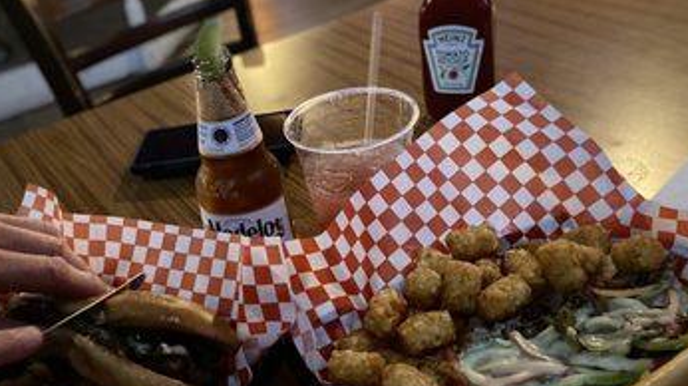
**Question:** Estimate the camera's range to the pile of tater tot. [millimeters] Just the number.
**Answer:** 633

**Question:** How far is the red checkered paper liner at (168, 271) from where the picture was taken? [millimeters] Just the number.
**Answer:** 694

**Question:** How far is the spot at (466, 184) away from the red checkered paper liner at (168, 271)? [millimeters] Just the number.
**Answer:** 207

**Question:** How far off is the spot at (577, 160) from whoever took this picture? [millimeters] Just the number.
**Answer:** 700

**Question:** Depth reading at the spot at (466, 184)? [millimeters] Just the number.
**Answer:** 716

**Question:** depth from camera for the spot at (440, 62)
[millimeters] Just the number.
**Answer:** 839

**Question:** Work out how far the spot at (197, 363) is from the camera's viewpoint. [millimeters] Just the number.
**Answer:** 634

